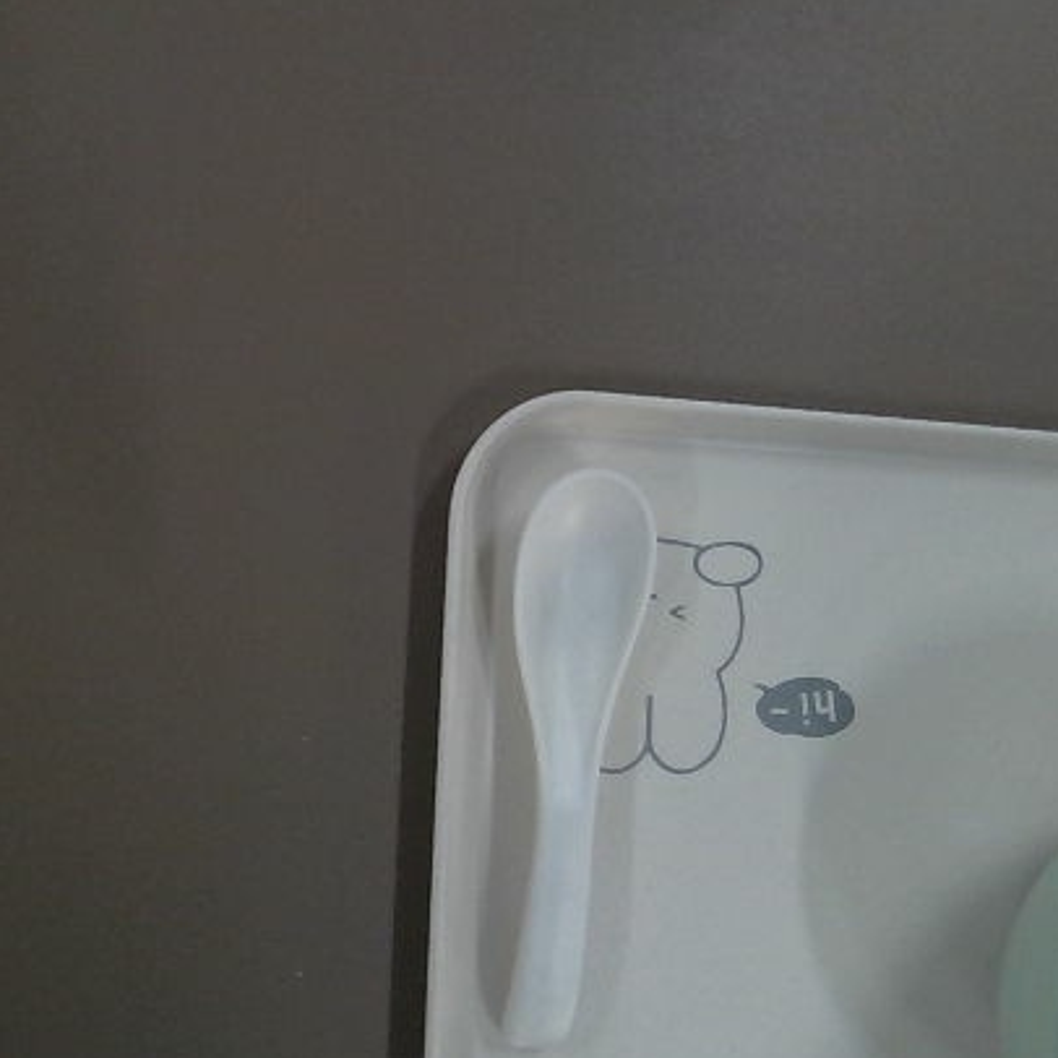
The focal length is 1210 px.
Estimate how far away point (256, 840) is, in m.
0.31
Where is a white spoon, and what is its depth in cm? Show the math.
Location: (590, 535)
Edges: (506, 1039), (601, 471)
Size in the image = sqrt((601 - 506)**2 + (1039 - 471)**2) = 576 px
True size ~ 14.5 cm
Distance from the camera = focal length * true size / size in the image = 1210 * 14.5 / 576 = 30.5 cm
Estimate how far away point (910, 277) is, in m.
0.34
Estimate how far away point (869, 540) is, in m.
0.34
